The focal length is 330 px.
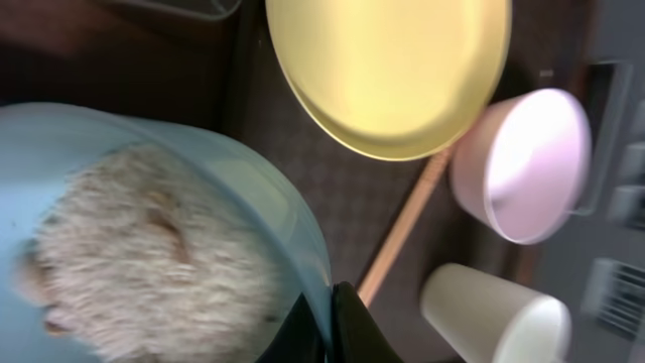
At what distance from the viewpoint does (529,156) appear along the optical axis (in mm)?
299

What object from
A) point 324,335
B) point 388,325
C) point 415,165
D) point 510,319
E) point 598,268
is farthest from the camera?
point 598,268

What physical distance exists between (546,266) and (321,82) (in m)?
0.312

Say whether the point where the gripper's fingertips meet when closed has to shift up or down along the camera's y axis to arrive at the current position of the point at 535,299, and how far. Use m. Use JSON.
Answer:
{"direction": "down", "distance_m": 0.046}

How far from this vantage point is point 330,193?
9.02 inches

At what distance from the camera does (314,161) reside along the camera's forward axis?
0.219 meters

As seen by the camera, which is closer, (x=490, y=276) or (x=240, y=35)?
(x=240, y=35)

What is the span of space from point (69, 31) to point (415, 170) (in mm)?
228

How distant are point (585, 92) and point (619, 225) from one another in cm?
13.6

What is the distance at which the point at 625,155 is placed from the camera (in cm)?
29.7

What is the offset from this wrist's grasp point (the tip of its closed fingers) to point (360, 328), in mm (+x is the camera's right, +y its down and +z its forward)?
(8, -5, -31)

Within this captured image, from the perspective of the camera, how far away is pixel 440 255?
0.952ft

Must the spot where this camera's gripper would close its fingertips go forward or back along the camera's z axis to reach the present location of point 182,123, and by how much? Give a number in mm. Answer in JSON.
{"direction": "forward", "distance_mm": 86}

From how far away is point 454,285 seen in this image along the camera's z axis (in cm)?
26.2

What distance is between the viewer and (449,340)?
255mm

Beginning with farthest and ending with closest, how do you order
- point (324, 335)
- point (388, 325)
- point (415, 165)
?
point (388, 325) → point (415, 165) → point (324, 335)

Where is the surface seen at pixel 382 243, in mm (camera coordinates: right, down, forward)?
(45, 48, 258)

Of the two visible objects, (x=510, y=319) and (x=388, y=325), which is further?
(x=388, y=325)

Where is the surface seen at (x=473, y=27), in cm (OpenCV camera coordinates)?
(11.2, -11.7, 24.6)

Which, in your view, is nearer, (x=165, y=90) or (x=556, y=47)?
(x=165, y=90)

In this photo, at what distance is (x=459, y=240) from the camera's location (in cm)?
29.7

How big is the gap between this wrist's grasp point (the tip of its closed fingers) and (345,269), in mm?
156

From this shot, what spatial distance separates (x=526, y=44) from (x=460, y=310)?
0.235m

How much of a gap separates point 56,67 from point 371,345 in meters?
0.186

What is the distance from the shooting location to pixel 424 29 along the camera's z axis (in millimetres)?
236

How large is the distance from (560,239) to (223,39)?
0.363 meters

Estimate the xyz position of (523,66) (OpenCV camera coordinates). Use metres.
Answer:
(0.178, -0.104, 0.291)
